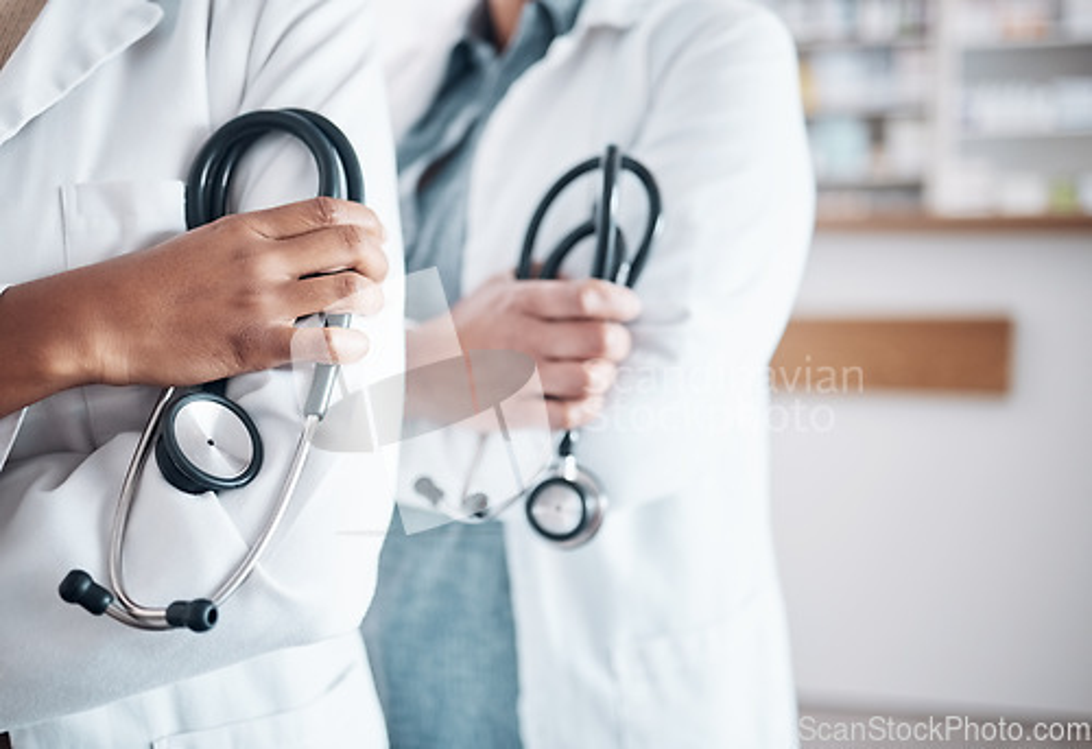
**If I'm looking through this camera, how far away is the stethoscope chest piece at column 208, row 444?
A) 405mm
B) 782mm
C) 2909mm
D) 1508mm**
B) 782mm

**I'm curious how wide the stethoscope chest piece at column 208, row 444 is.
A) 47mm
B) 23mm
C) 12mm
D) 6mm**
A) 47mm

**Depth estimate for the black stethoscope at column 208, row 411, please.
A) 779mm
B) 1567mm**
A) 779mm

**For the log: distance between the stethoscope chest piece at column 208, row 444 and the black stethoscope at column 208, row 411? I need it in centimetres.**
1.5cm

